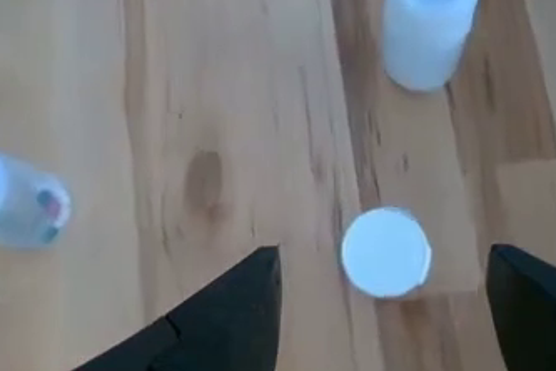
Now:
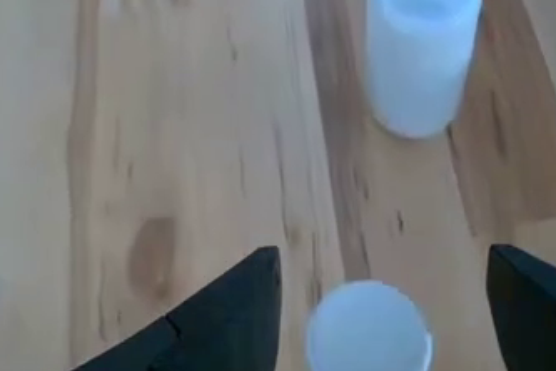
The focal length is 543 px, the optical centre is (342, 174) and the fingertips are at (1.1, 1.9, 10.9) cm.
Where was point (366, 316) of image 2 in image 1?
[381, 235]
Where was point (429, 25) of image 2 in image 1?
[436, 9]
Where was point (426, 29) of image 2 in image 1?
[434, 12]
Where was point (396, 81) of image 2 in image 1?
[407, 50]
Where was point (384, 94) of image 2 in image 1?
[397, 60]
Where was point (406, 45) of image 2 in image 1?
[417, 26]
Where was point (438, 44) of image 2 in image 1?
[443, 25]
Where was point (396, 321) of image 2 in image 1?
[403, 239]
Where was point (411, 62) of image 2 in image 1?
[421, 38]
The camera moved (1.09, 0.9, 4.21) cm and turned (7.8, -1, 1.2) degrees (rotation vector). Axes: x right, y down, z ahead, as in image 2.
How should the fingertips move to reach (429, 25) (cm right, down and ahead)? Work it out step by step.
Same point in image 1: (436, 9)
Lens distortion: small
Corrected for the turn = (436, 9) rotated by (-7.8, 1, -1.2) degrees = (440, 85)
Disparity in y = 85 - 25 = 60 px
Pixels from centre = 85 - 174 = -89 px
Depth = (focal length * move down - pixels from centre * move ahead) / disparity = (543 * 0.9 - (-89) * 4.21) / 60 = (488.7 - (-374.69)) / 60 = 863.39 / 60 = 14.4 cm
Right of the camera = (x - centre x) * depth / focal length = (429 - 342) * 14.4 / 543 = 2.3 cm
Down from the camera = (y - centre y) * depth / focal length = (25 - 174) * 14.4 / 543 = -4.0 cm
From the fingertips = (right, down, depth) - fingertips = (2.3, -4.0, 14.4) - (1.1, 1.9, 10.9) = (1.2, -5.9, 3.5) cm
Between the fingers? no
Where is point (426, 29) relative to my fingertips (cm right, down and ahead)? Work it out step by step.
Same point in image 1: (434, 12)
Lens distortion: small
Corrected for the turn = (434, 12) rotated by (-7.8, 1, -1.2) degrees = (438, 88)
Disparity in y = 88 - 29 = 59 px
Pixels from centre = 88 - 174 = -86 px
Depth = (focal length * move down - pixels from centre * move ahead) / disparity = (543 * 0.9 - (-86) * 4.21) / 59 = (488.7 - (-362.06)) / 59 = 850.76 / 59 = 14.4 cm
Right of the camera = (x - centre x) * depth / focal length = (426 - 342) * 14.4 / 543 = 2.2 cm
Down from the camera = (y - centre y) * depth / focal length = (29 - 174) * 14.4 / 543 = -3.8 cm
From the fingertips = (right, down, depth) - fingertips = (2.2, -3.8, 14.4) - (1.1, 1.9, 10.9) = (1.1, -5.7, 3.5) cm
Between the fingers? no
